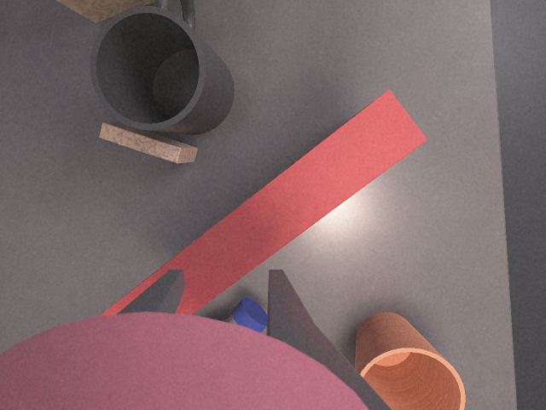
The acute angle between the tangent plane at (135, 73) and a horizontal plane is 90°.
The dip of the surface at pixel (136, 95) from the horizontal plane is 90°.
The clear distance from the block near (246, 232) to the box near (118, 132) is 5.5 cm.
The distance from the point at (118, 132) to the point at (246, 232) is 17.8 cm.
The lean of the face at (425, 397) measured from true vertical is 8°.
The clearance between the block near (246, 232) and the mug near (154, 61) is 6.6 cm.
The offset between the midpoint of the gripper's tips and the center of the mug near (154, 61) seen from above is 12.2 cm.
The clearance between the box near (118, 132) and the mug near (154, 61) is 0.8 cm.
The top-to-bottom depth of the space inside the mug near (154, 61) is 9.1 cm.
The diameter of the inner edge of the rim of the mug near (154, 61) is 6.7 cm.
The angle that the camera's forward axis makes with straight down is 10°.
